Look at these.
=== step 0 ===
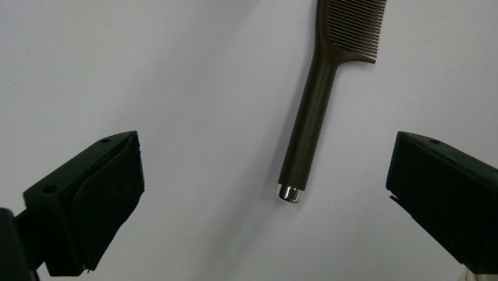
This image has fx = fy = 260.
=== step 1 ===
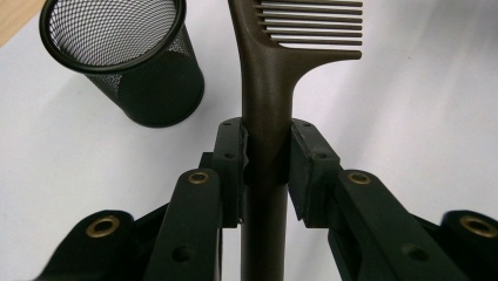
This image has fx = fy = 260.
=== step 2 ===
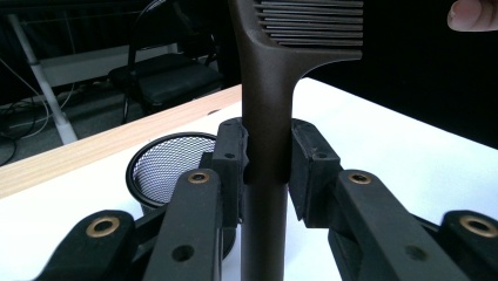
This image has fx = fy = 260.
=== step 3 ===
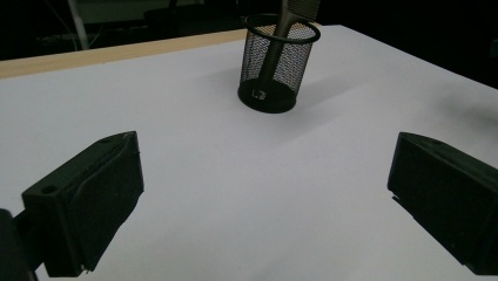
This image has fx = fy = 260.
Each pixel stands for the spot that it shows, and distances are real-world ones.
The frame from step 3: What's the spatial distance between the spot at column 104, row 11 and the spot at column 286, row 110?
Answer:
1.535 metres
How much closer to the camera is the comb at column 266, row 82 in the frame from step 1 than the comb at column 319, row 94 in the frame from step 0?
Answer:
0.094 metres
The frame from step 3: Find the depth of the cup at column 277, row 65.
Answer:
0.290 metres
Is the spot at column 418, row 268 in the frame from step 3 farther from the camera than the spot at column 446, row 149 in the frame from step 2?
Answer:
No
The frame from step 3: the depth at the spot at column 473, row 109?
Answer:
0.426 metres
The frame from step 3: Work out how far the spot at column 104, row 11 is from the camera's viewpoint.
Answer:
1.411 metres
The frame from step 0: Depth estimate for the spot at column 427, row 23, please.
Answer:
0.193 metres
